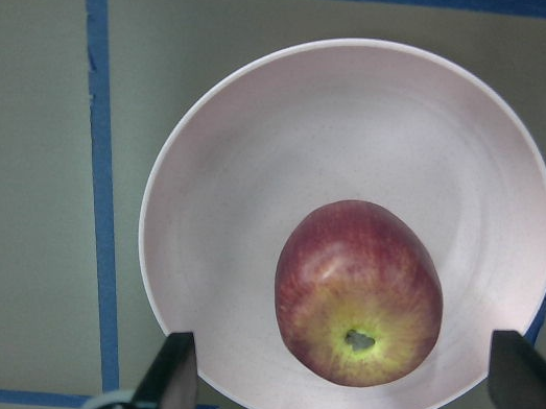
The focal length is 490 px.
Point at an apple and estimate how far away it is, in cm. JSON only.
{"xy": [358, 306], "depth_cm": 18.3}
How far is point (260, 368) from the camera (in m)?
0.263
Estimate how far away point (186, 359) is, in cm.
13.2
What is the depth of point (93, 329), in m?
0.273
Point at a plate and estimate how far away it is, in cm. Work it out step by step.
Pixel: (328, 135)
Edge pixels: (213, 386), (479, 79)
Size in pixels = √((479 - 213)² + (386 - 79)²) = 406 px
Actual size ≈ 19.3 cm
Depth = focal length · actual size / size in pixels = 490 · 19.3 / 406 = 23.3 cm
